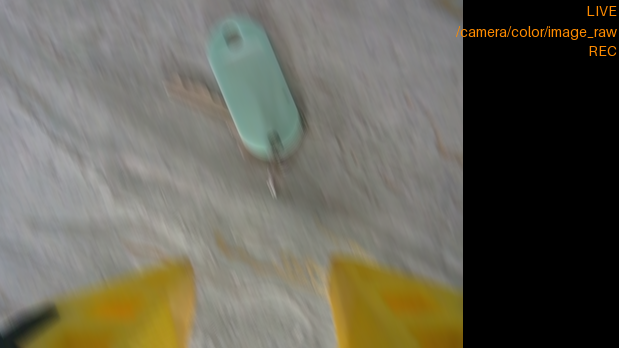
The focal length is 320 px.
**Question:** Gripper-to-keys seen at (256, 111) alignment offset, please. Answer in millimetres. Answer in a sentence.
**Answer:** In the plane normal to the approach direction, the tool must move to align with the keys seen at (256, 111) by 1 mm to the left and 39 mm up.

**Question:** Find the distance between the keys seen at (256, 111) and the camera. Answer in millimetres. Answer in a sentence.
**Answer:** The picture puts the keys seen at (256, 111) at a depth of 109 mm.

